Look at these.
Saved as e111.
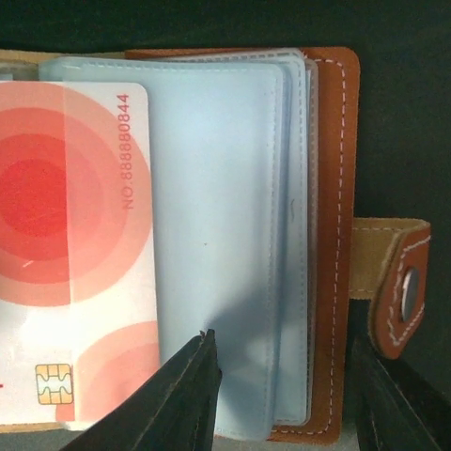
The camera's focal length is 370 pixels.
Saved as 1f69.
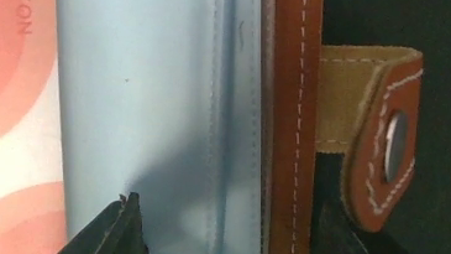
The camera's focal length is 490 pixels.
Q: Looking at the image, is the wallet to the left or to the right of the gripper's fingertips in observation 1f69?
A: right
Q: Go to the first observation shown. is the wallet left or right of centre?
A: right
